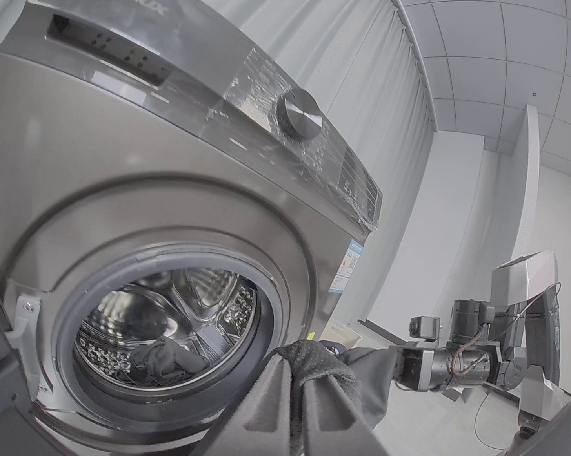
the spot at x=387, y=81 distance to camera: 50 in
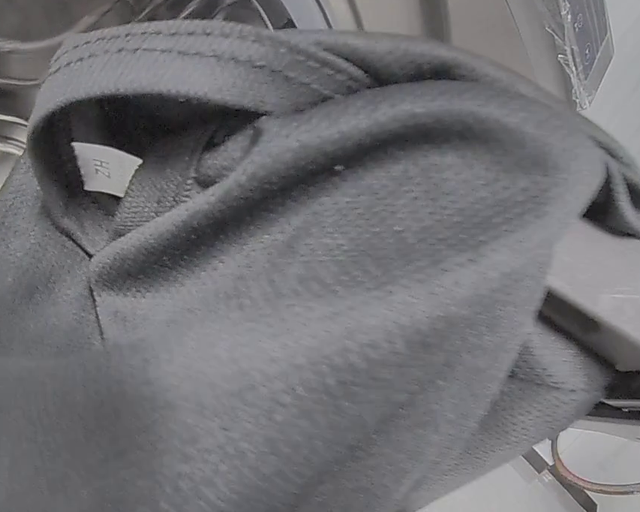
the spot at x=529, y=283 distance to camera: 2 in
